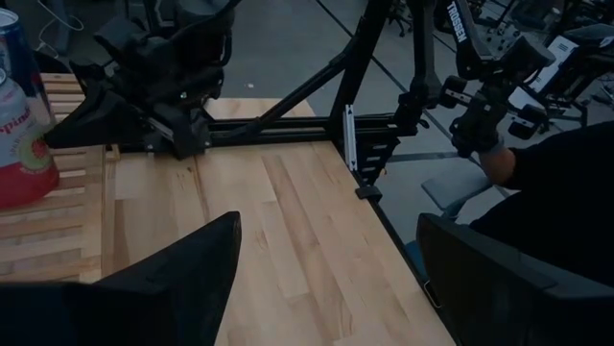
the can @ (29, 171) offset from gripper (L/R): left by 0.268 metres
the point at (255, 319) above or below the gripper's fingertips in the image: below
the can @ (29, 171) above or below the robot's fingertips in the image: above
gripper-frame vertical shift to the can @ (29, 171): down by 0.037 metres
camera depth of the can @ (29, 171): 0.282 metres
